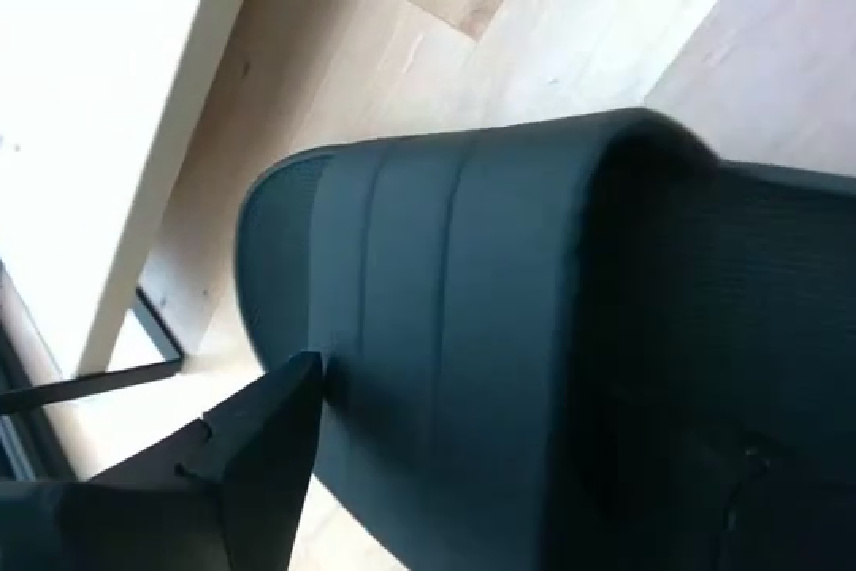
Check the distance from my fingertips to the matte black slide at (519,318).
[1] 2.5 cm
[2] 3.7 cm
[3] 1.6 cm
2
